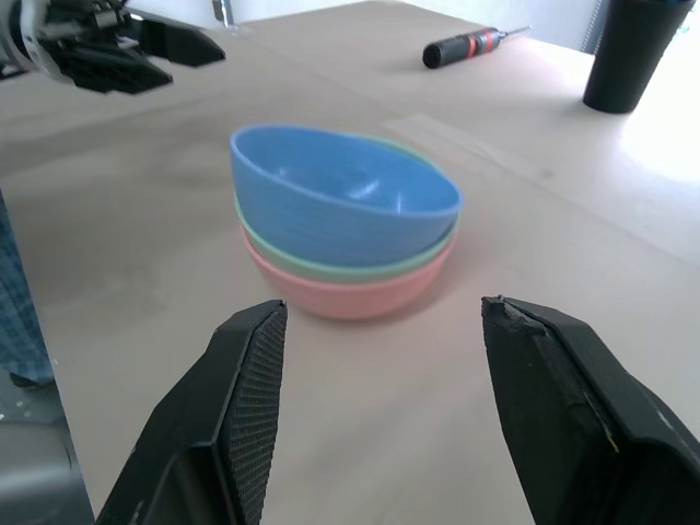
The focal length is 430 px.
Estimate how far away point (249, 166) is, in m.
0.213
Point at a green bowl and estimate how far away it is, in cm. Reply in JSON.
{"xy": [300, 267], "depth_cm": 22.6}
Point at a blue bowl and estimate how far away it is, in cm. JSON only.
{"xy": [307, 202], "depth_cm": 20.5}
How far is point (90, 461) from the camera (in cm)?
20.3
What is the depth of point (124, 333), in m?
0.258
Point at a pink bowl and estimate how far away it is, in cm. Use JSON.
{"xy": [326, 300], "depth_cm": 23.8}
